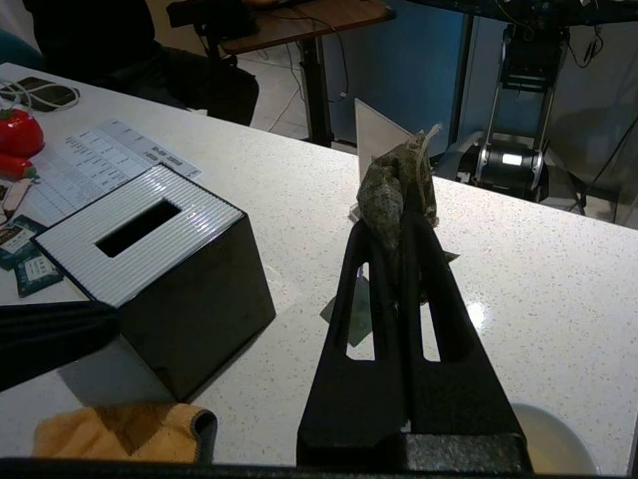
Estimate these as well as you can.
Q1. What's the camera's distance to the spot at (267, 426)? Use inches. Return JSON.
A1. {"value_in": 15.9}

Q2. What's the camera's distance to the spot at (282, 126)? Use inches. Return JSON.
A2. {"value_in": 83.7}

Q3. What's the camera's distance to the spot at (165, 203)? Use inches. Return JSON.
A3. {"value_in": 16.0}

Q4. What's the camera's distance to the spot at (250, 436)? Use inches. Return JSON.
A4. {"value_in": 15.7}

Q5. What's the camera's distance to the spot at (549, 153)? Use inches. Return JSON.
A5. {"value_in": 61.2}

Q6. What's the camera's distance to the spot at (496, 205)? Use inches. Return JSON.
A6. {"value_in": 22.3}

